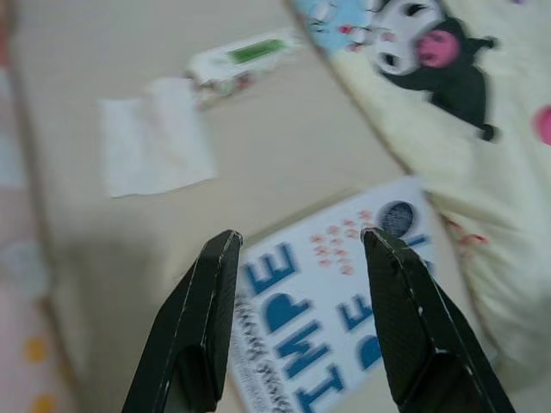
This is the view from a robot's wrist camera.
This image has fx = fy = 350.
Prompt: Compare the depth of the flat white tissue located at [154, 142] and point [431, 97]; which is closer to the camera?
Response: the flat white tissue located at [154, 142]

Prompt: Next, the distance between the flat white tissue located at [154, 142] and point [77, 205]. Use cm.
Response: 7.8 cm

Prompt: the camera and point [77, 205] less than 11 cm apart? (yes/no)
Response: no

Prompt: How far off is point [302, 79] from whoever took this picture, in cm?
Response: 38.8 cm

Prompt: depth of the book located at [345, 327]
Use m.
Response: 0.285 m

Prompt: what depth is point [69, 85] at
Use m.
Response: 0.296 m

